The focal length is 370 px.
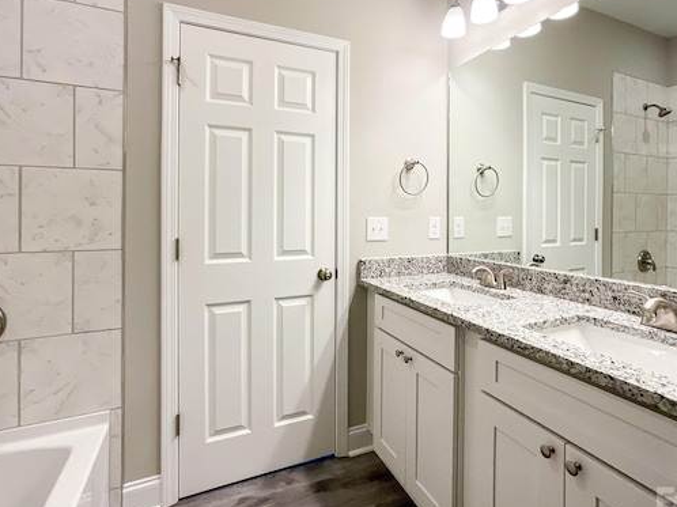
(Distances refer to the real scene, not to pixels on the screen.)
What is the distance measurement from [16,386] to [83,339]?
235mm

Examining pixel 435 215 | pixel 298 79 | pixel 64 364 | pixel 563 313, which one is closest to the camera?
pixel 563 313

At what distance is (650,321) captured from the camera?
3.43ft

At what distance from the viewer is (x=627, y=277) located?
3.97 ft

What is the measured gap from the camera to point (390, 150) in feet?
6.26

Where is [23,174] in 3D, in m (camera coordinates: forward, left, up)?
(1.34, 1.09, 0.28)

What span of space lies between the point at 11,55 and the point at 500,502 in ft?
6.95

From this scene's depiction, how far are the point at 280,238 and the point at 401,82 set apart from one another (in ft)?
3.49

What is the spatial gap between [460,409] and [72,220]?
60.3 inches

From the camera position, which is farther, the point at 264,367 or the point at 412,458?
the point at 264,367

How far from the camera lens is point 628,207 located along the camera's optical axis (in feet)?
4.02

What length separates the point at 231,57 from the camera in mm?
1585

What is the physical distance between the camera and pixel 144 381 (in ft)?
5.08

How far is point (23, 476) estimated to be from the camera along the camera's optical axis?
4.31ft

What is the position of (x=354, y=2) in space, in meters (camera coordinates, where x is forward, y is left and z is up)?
(1.79, -0.08, 1.27)

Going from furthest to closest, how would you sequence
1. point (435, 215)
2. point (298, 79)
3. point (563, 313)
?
point (435, 215) → point (298, 79) → point (563, 313)

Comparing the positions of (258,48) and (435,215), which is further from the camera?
(435,215)

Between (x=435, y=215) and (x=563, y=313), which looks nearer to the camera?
(x=563, y=313)

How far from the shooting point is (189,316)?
159 cm

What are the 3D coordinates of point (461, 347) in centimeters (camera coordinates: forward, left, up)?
(119, -41, -30)

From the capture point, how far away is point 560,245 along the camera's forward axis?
1.48 m

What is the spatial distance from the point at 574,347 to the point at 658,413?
22cm

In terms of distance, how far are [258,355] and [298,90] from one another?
124 cm
